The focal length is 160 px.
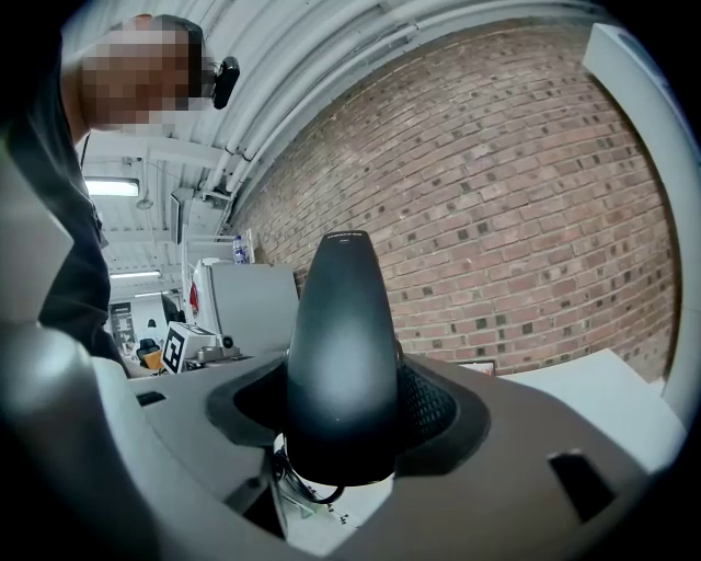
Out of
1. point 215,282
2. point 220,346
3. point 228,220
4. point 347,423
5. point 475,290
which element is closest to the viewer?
point 347,423

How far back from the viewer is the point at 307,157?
3.411ft

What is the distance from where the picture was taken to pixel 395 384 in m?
0.080

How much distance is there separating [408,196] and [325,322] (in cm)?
73.9

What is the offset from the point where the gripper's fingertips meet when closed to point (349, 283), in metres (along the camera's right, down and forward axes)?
(0.008, -0.047, 0.007)

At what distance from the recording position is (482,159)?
0.469 m

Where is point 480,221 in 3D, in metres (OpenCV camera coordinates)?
(0.502, -0.198, 0.516)

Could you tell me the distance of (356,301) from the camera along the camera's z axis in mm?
107

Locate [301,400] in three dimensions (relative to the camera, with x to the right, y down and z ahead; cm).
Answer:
(-2.6, 7.0, 7.7)

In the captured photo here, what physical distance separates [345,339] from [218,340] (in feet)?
0.739

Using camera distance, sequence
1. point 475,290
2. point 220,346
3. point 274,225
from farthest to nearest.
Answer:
point 274,225, point 475,290, point 220,346

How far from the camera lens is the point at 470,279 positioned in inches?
21.74

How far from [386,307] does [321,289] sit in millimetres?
45

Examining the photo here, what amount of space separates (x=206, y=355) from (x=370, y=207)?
0.816 metres

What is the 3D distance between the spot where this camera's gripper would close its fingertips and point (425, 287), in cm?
64.6

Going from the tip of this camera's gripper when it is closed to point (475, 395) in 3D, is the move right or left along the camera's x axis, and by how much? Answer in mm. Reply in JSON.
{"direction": "right", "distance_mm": 61}

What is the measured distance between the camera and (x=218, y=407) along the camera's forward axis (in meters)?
0.041

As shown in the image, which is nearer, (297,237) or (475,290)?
(475,290)

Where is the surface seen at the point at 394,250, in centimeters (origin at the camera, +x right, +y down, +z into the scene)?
(21.2, -10.8, 73.2)

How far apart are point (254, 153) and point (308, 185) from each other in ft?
2.169

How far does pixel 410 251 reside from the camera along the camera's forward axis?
2.263 ft

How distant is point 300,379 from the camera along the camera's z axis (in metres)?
0.083

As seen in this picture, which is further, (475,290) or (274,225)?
(274,225)

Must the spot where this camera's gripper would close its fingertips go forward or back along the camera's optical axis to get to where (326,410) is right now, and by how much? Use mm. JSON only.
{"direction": "back", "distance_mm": 34}

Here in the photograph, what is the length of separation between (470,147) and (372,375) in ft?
2.814

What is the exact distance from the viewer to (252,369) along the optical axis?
0.236 feet

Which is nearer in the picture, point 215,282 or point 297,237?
point 215,282
